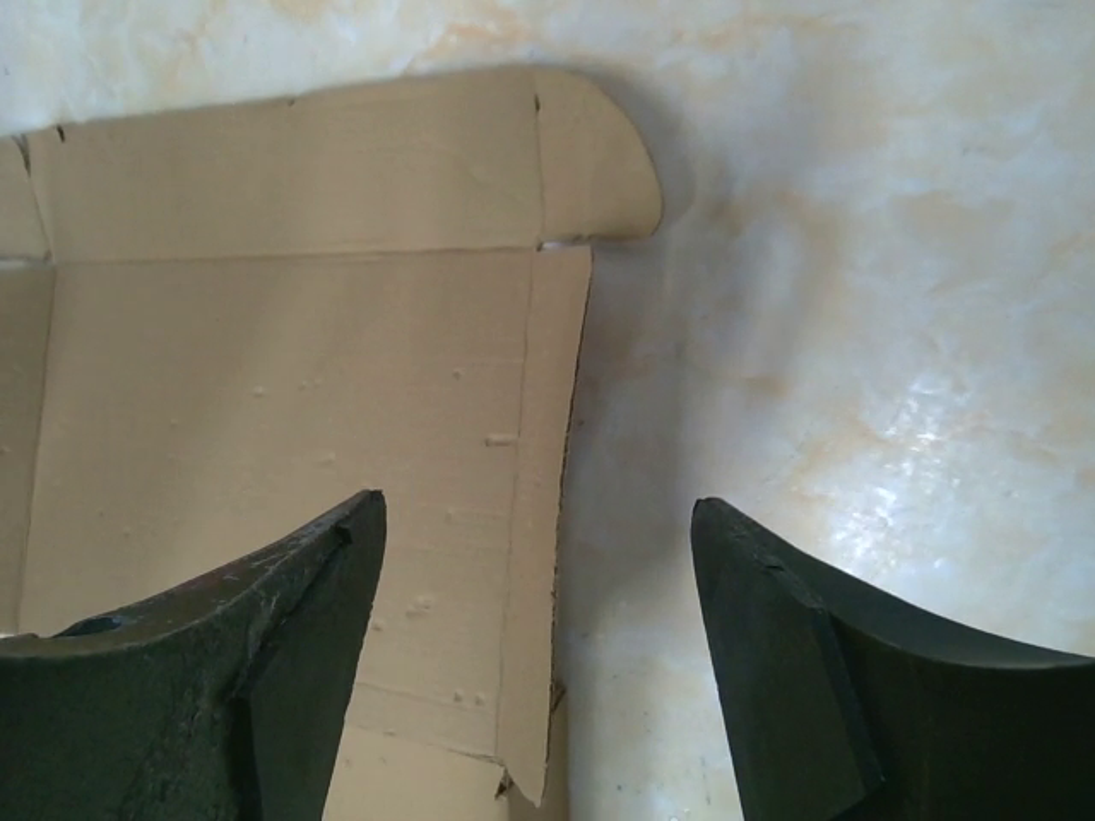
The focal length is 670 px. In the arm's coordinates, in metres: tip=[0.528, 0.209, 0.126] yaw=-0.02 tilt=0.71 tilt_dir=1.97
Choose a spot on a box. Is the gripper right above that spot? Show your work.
Box: pixel (279, 307)
Where the gripper would land: (627, 411)
Error right in the picture: about -0.150 m
Error up in the picture: about 0.033 m
Picture right, in the arm's axes = (cos(yaw), sin(yaw)) = (cos(-0.02), sin(-0.02)) = (1.000, -0.020)
Picture up, in the arm's axes = (-sin(yaw), cos(yaw)) = (0.020, 1.000)
Move = error right * picture right + error up * picture up = -0.150 * (1.000, -0.020) + 0.033 * (0.020, 1.000) = (-0.149, 0.036) m
Goal = tip + move = (0.528, 0.209) + (-0.149, 0.036) = (0.379, 0.245) m
Length of the move = sqrt((-0.149)^2 + 0.036^2) = 0.153 m
Lined up (within 0.02 m)? 0.153 >= 0.02, so no
